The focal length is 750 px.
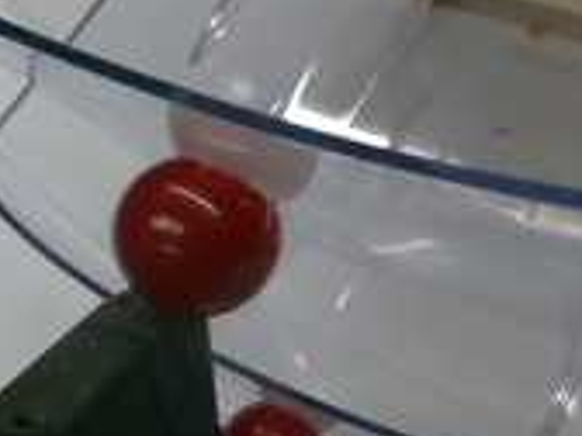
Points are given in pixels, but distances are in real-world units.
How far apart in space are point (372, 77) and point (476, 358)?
0.094 metres

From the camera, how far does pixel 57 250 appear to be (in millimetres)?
206

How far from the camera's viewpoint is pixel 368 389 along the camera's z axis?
16.5 cm

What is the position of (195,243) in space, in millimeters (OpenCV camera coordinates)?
(-10, 3, 83)

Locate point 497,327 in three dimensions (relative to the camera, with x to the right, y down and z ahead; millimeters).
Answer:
(47, 25, 167)

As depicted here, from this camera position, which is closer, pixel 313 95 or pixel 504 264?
pixel 504 264

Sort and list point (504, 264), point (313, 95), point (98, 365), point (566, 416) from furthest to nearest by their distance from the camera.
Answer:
1. point (313, 95)
2. point (504, 264)
3. point (566, 416)
4. point (98, 365)

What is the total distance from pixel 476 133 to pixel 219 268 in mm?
135

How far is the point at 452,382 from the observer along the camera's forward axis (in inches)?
6.36

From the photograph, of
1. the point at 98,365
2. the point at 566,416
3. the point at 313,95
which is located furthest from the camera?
the point at 313,95

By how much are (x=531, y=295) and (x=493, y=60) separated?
8.0 centimetres

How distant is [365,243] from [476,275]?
0.028 metres

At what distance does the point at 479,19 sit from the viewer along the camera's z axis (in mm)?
228

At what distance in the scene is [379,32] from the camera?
232 millimetres

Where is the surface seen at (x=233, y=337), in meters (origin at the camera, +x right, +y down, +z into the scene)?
(-0.012, 0.028, 0.180)

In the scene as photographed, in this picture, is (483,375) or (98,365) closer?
(98,365)

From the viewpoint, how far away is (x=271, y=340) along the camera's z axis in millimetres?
177

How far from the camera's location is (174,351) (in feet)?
0.280

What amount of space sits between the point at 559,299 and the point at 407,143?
0.062 m

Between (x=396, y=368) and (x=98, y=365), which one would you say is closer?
(x=98, y=365)

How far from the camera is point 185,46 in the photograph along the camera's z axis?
0.799ft

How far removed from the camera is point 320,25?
0.239 meters
